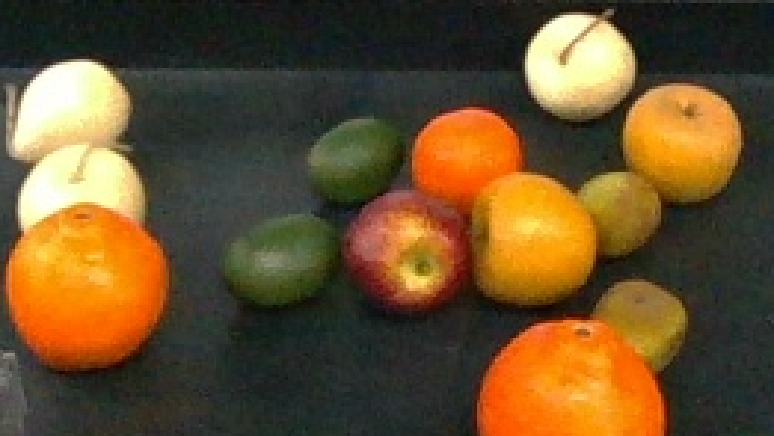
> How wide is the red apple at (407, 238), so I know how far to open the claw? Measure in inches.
Around 3.2 in
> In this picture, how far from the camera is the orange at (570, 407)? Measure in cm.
Around 59.0 cm
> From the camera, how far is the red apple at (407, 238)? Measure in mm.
Around 732 mm
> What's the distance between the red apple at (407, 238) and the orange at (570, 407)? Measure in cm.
Around 17.8 cm
